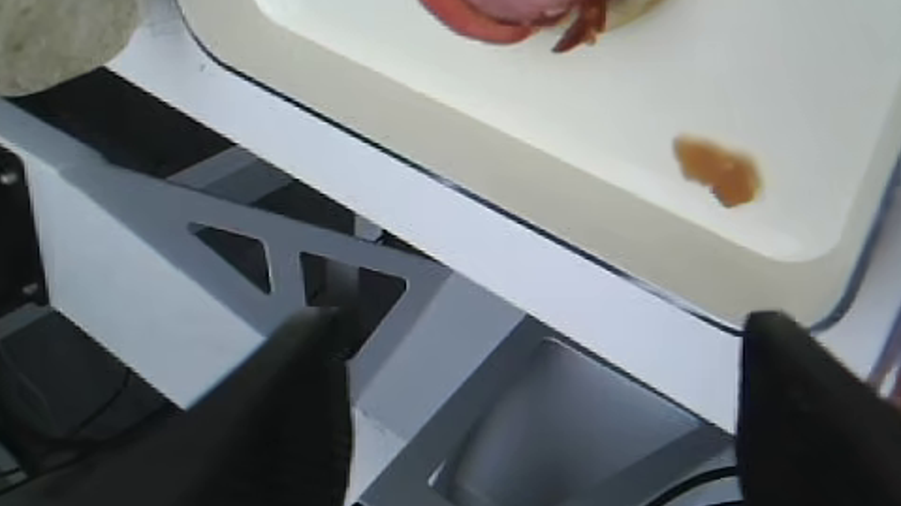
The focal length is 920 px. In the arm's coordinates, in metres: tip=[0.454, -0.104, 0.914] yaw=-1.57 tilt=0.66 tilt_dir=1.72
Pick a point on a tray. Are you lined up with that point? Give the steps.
Tray: at (792, 53)
Where the gripper would land, going straight down: (895, 64)
Error right in the picture ≈ -0.024 m
Error up in the picture ≈ -0.003 m
Picture right, in the arm's axes = (cos(yaw), sin(yaw)) = (cos(-1.57), sin(-1.57)) = (0.001, -1.000)
Picture up, in the arm's axes = (-sin(yaw), cos(yaw)) = (1.000, 0.001)
Move = error right × picture right + error up × picture up = -0.024 × (0.001, -1.000) + (-0.003) × (1.000, 0.001) = (-0.003, 0.024) m
Target = tip + move = (0.454, -0.104) + (-0.003, 0.024) = (0.451, -0.080) m
Distance to move = √((-0.003)² + 0.024²) = 0.024 m
Lined up (within 0.02 m)? 0.024 ≥ 0.02, so no
